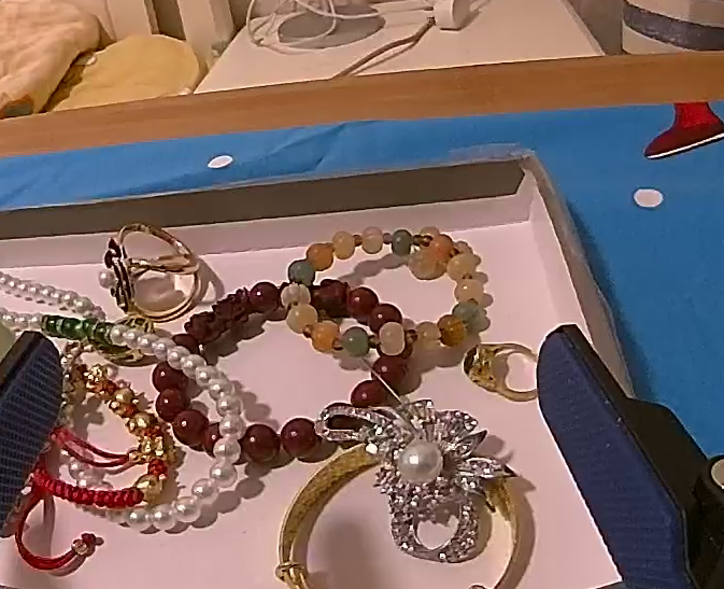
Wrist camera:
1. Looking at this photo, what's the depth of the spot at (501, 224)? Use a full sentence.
Looking through the camera, the spot at (501, 224) is about 10.3 in away.
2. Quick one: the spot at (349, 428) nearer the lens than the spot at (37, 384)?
Nope.
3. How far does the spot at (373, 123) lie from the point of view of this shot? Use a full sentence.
The distance from the camera to the spot at (373, 123) is 13.0 in.
